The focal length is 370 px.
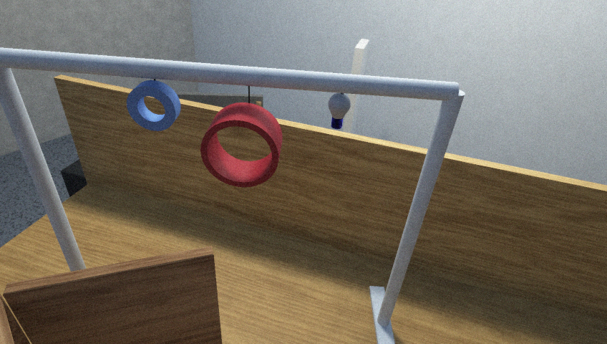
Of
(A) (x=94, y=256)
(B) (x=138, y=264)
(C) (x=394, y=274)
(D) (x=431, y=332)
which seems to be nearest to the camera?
(B) (x=138, y=264)

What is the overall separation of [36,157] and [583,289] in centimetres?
94.2

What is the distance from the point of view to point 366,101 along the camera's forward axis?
8.407ft

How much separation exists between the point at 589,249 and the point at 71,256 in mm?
878

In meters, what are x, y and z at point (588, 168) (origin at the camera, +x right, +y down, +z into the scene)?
(1.440, -0.016, 1.881)

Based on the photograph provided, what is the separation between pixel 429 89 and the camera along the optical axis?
42.3cm

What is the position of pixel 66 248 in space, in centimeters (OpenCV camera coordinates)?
(-36.9, 11.9, 58.2)

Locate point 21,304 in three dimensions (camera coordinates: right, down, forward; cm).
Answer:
(-26.5, 12.4, 35.1)

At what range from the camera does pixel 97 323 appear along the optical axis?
396 mm

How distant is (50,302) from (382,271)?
0.607m

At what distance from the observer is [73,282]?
356 mm

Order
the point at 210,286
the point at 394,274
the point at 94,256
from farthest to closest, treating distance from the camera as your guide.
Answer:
the point at 94,256, the point at 394,274, the point at 210,286

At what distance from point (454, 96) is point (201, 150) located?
0.298 metres

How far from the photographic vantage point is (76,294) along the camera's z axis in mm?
366

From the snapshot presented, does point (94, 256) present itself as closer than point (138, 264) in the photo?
No

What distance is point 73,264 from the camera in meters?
0.602

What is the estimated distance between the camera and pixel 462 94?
43.0 cm

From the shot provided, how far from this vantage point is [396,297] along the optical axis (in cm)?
62.9

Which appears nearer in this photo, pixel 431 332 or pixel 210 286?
pixel 210 286

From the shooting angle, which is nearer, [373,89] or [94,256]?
[373,89]

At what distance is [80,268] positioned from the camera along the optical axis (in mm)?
614

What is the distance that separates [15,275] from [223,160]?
0.566 meters

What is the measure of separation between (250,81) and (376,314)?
49.8 cm
